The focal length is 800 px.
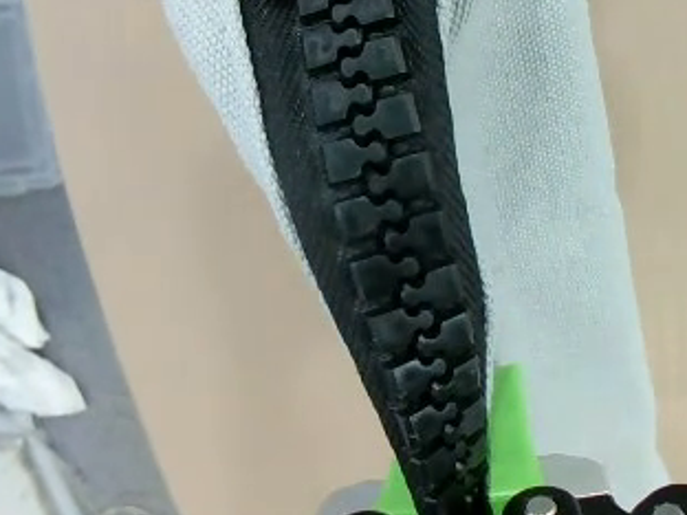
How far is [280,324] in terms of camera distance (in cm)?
53.1

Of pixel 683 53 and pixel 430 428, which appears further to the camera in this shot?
pixel 683 53

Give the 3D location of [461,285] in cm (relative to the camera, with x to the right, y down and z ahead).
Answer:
(1.6, 0.4, 11.1)

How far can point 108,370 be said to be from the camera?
1.596 meters

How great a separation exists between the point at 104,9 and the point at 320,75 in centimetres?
41.8

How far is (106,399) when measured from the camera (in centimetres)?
163.1

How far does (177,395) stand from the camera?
22.31 inches

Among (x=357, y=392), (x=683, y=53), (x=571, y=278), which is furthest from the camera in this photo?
(x=357, y=392)

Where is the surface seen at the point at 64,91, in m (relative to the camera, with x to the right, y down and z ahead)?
(-0.185, -0.105, 0.499)

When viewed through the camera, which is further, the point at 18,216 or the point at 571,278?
the point at 18,216

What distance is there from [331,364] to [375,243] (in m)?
0.435

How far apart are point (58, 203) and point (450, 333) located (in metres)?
1.471

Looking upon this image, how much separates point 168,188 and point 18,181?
41.34 inches

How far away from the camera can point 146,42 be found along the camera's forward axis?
0.477 m

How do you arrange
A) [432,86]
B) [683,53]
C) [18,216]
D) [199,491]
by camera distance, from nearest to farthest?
[432,86] → [683,53] → [199,491] → [18,216]

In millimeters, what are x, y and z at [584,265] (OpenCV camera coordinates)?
(49, 2, 159)

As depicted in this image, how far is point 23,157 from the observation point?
1.408 m

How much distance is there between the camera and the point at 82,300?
1.542m

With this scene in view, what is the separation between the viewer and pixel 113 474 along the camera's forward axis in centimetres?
171.6

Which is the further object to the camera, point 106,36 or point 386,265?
point 106,36

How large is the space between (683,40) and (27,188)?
128.4cm

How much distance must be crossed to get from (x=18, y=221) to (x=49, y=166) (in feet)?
0.553

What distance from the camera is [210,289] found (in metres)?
0.531
